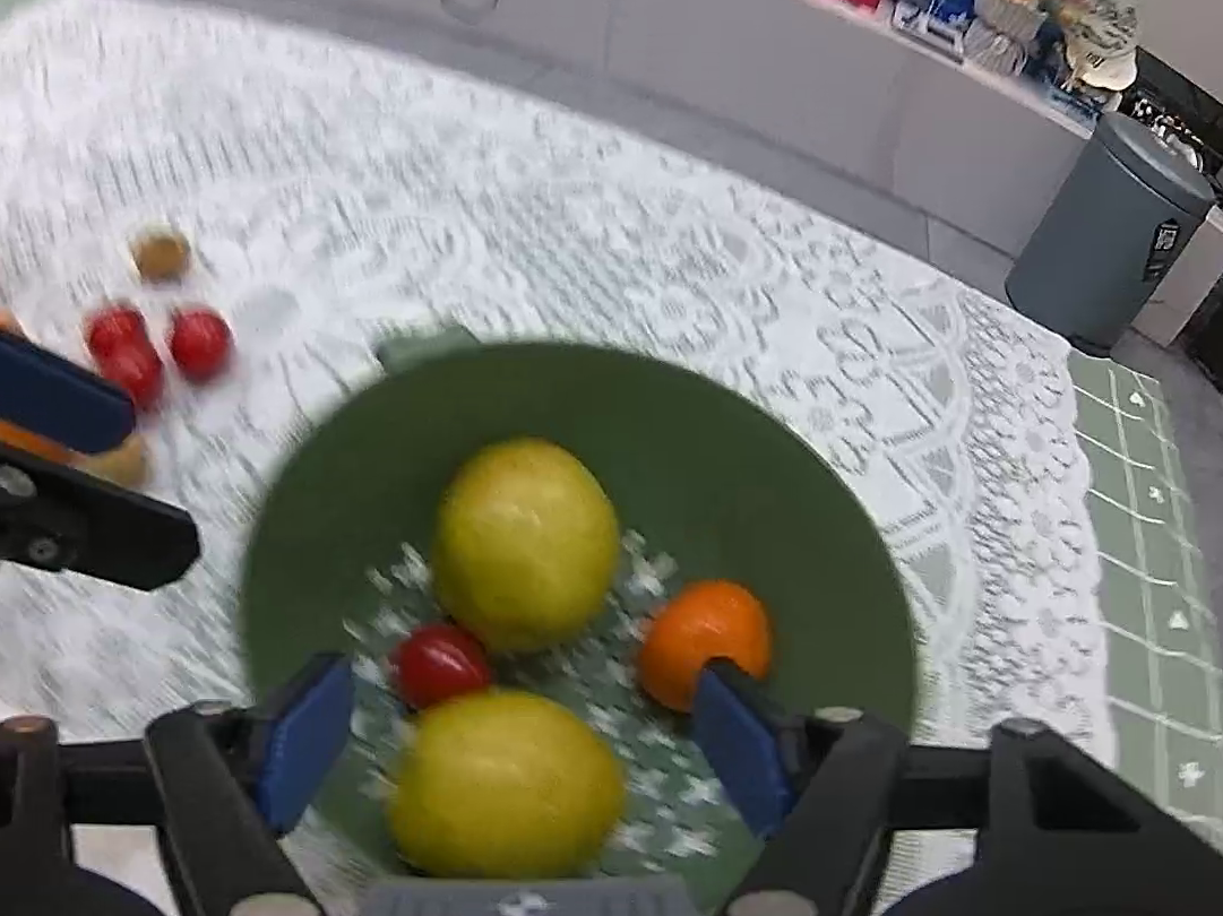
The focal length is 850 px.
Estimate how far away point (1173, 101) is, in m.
1.269
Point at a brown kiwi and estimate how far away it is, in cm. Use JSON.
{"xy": [161, 253], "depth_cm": 37.6}
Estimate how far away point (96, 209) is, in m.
0.419
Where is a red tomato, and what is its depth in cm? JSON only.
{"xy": [440, 663], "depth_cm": 26.3}
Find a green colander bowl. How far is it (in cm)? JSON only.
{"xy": [834, 502], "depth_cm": 27.0}
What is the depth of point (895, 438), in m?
0.414
